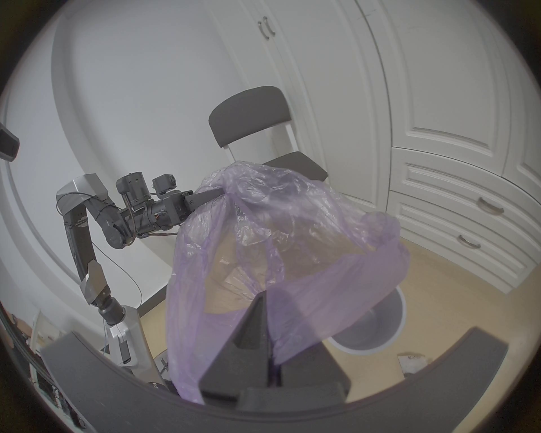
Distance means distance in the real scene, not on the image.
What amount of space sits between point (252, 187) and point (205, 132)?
3.230 feet

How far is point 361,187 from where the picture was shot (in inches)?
24.57

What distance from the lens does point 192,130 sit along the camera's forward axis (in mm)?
816

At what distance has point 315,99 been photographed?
0.502 m

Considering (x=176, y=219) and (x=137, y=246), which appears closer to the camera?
(x=176, y=219)

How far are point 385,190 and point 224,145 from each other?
2.566 ft

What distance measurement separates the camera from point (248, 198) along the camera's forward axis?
155 mm

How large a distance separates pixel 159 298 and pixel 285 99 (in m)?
1.465

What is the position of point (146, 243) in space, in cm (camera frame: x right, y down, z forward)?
(-76.8, 16.8, 73.1)

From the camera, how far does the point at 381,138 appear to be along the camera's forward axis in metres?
0.405

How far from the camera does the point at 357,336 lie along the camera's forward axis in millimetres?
377

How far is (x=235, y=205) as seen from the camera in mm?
162

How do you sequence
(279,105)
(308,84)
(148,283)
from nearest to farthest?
1. (308,84)
2. (279,105)
3. (148,283)

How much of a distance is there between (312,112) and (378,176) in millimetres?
404

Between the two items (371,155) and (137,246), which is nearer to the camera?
(371,155)

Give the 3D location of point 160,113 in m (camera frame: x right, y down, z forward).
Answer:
(-0.670, -0.626, 0.635)

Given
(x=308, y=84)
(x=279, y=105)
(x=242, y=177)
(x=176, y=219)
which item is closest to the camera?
(x=242, y=177)

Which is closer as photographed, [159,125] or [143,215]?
[143,215]

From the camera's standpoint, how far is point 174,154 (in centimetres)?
79.4

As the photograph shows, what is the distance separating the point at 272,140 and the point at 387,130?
2.367 ft

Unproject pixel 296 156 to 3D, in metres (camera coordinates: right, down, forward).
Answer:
(0.120, -0.280, 0.638)

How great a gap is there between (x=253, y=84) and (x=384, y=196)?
93.3 cm

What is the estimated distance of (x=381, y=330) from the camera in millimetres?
298
